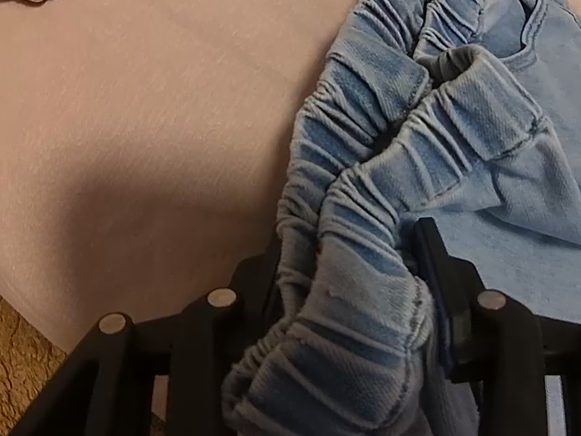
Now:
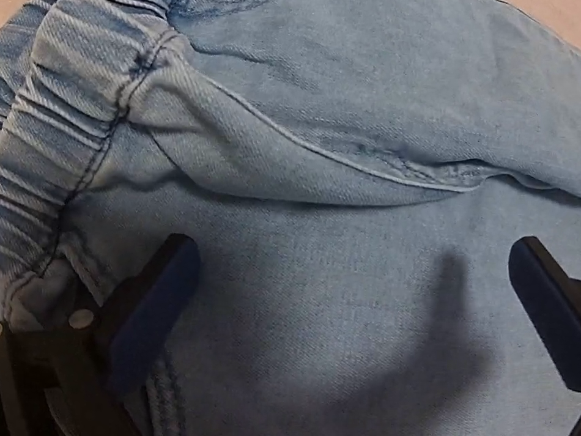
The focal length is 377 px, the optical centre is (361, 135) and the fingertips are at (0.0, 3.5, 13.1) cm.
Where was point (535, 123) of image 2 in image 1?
out of view
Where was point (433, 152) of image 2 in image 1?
out of view
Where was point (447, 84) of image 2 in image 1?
out of view
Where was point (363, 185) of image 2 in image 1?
out of view
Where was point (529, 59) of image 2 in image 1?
out of view
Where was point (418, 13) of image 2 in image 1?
out of view
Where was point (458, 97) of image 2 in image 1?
out of view
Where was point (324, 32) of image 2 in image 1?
[558, 105]
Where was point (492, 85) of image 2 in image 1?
out of view
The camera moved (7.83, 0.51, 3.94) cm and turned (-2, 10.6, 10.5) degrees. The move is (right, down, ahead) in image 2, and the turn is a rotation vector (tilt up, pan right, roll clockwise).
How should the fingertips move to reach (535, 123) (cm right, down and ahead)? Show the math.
In image 1: out of view, so can't triangulate
Depth by eye ≈ 16.4 cm
Right of the camera ≈ 8.2 cm
Down from the camera ≈ -0.5 cm
Offset = (right, down, depth) − fingertips = (8.2, -0.5, 16.4) − (0.0, 3.5, 13.1) = (8.2, -4.0, 3.3) cm
If I closed now, would that point be between the fingertips? no
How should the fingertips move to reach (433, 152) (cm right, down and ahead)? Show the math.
In image 1: out of view, so can't triangulate
Depth by eye ≈ 13.6 cm
Right of the camera = (x − centre x) × depth ÷ focal length = (433 − 361) × 13.6 ÷ 377 = 2.6 cm
Down from the camera = (y − centre y) × depth ÷ focal length = (152 − 135) × 13.6 ÷ 377 = 0.6 cm
Offset = (right, down, depth) − fingertips = (2.6, 0.6, 13.6) − (0.0, 3.5, 13.1) = (2.6, -2.9, 0.5) cm
If I closed now, would that point be between the fingertips? no
